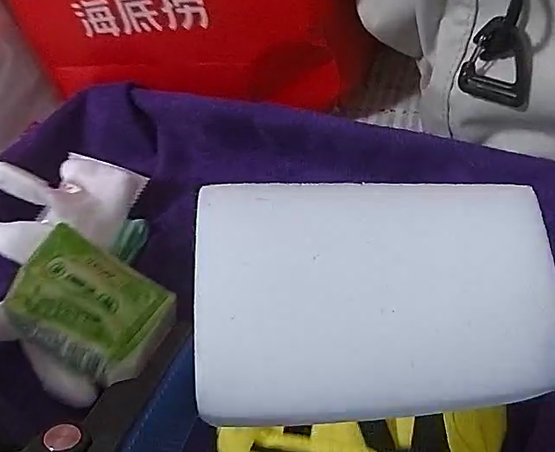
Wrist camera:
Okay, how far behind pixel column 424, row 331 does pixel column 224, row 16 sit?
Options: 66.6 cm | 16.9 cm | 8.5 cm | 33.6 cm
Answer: 16.9 cm
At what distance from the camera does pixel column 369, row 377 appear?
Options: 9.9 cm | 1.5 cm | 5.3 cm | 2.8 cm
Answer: 9.9 cm
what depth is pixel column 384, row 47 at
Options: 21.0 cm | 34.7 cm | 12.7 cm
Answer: 34.7 cm
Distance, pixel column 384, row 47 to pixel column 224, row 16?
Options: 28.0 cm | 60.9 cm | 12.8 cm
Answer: 12.8 cm
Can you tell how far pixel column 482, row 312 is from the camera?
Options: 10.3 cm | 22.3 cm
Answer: 10.3 cm
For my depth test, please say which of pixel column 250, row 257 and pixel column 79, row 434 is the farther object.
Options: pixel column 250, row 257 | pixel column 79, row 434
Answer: pixel column 250, row 257
